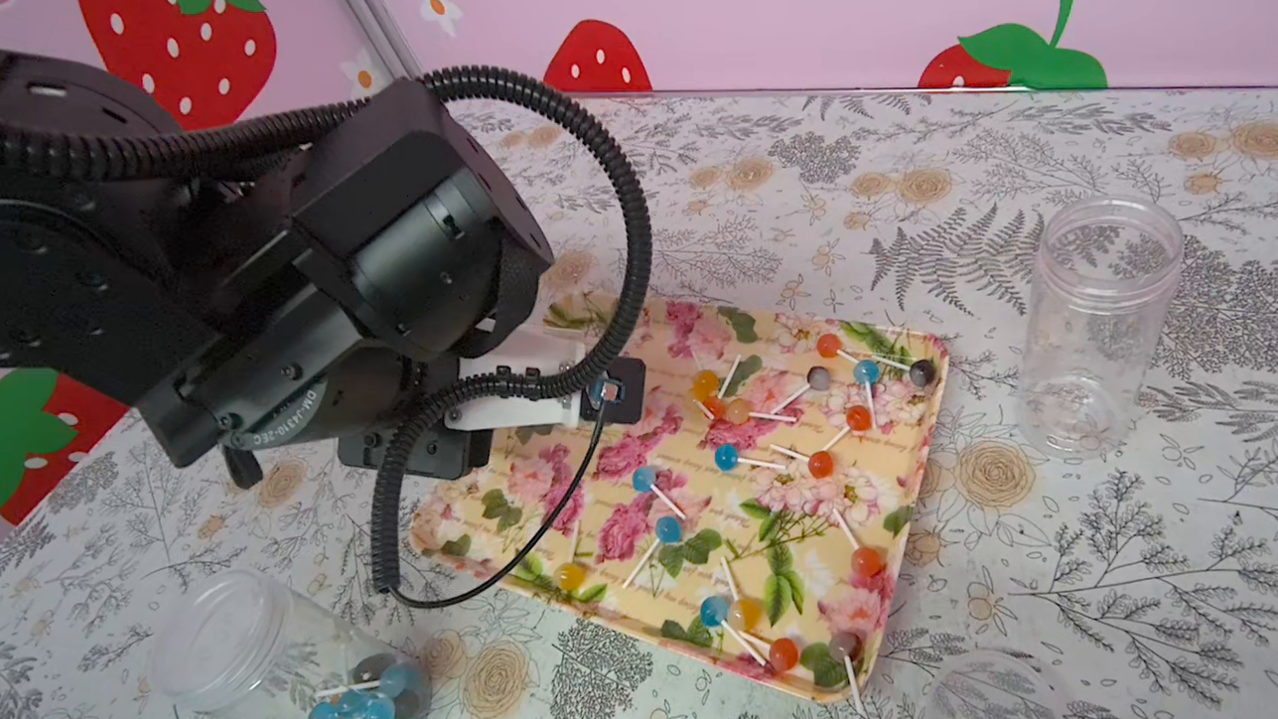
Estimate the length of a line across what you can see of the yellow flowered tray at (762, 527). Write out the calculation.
True size ≈ 21.3 cm
Edge pixels: (678, 652), (798, 316)
Apparent size = √((798 − 678)² + (652 − 316)²) = 357 px
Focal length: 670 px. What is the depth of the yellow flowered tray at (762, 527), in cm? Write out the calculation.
Depth = focal length × true size / apparent size = 670 × 21.3 / 357 = 40.0 cm
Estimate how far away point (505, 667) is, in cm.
36.9
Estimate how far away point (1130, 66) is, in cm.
52.4
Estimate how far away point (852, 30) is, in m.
0.595
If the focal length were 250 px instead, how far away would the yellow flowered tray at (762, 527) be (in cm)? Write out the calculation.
Depth = focal length × true size / apparent size = 250 × 21.3 / 357 = 14.9 cm
